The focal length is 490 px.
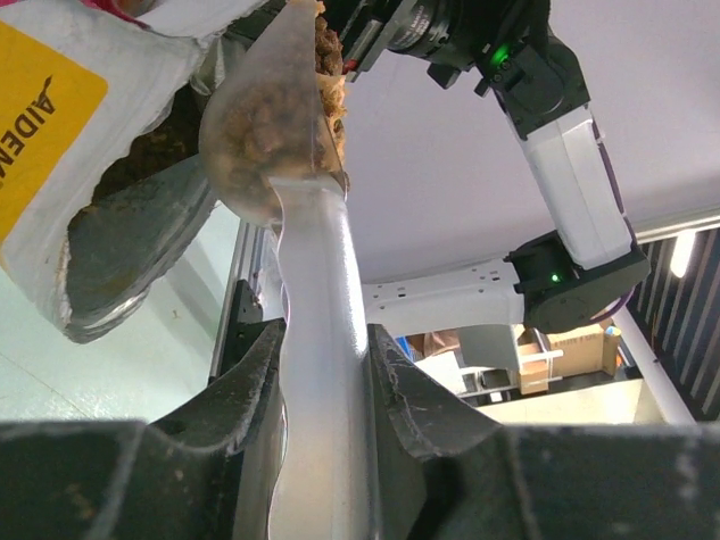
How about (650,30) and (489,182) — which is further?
(489,182)

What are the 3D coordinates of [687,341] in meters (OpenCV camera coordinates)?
(2.296, 0.503, 3.505)

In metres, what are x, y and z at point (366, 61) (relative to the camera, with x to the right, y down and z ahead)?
(0.004, -0.135, 0.317)

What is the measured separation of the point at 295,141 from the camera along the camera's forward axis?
0.474ft

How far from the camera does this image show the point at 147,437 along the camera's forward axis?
0.04 metres

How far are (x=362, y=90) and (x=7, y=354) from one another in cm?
57.2

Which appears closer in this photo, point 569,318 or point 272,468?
point 272,468

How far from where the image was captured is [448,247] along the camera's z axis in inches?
36.38

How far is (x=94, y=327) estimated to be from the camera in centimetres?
16.5

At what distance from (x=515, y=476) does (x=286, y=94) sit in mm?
131

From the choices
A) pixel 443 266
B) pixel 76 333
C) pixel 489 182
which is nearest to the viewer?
pixel 76 333

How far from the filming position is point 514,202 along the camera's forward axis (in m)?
0.86

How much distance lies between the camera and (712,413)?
336.4 centimetres

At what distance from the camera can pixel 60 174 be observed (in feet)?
0.52

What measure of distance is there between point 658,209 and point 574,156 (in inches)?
23.34

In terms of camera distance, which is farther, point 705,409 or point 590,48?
point 705,409

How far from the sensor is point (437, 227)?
0.89 metres

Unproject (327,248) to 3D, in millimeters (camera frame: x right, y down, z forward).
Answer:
(-9, -6, 135)

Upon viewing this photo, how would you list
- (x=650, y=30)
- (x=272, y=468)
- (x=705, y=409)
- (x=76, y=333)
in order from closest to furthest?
(x=272, y=468), (x=76, y=333), (x=650, y=30), (x=705, y=409)

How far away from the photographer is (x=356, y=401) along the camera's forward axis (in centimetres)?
11.4

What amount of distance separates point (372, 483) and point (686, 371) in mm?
4238

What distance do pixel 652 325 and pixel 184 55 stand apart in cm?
447.1

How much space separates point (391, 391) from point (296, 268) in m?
0.05
